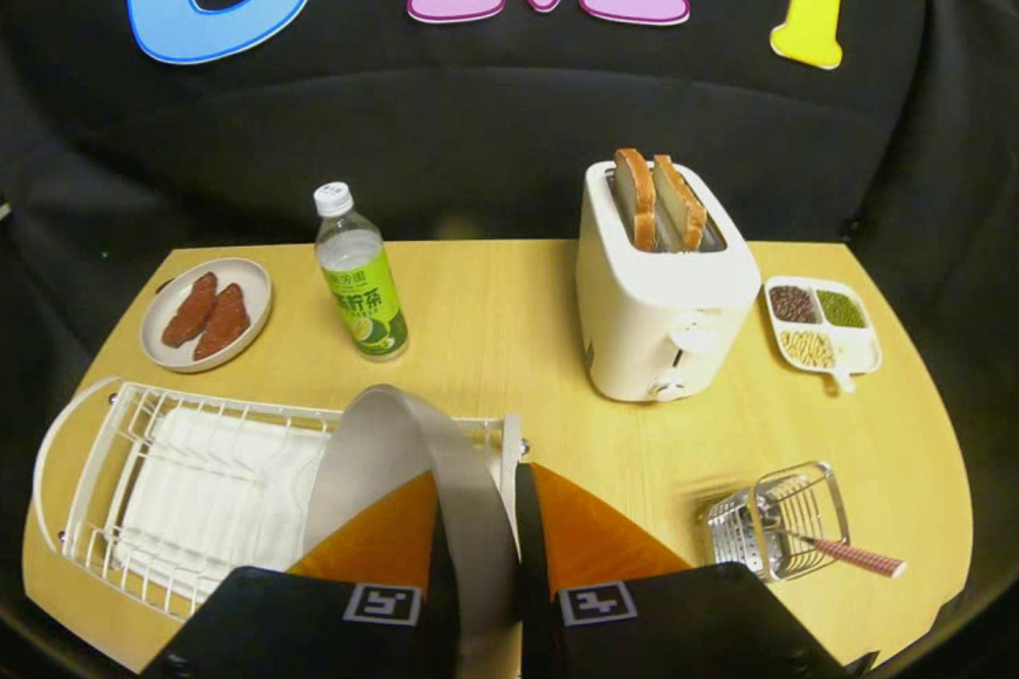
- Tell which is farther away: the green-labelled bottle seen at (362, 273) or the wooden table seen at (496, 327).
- The wooden table.
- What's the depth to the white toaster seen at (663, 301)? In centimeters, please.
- 29.3cm.
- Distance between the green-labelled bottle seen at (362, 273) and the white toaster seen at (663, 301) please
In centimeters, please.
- 23.4cm.
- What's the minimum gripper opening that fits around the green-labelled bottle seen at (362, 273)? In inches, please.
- 2.2in.
